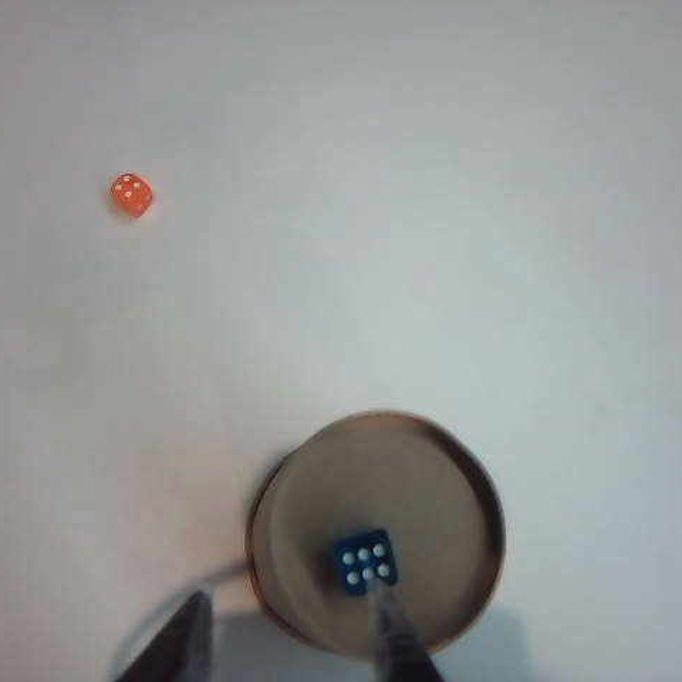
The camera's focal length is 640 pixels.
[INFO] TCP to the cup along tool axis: 4.2 cm
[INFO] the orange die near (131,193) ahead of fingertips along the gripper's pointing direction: 17.7 cm
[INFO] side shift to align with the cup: right 2.7 cm
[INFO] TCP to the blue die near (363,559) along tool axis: 2.8 cm
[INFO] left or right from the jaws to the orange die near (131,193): left
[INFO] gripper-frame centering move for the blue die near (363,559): right 1.0 cm and down 2.6 cm
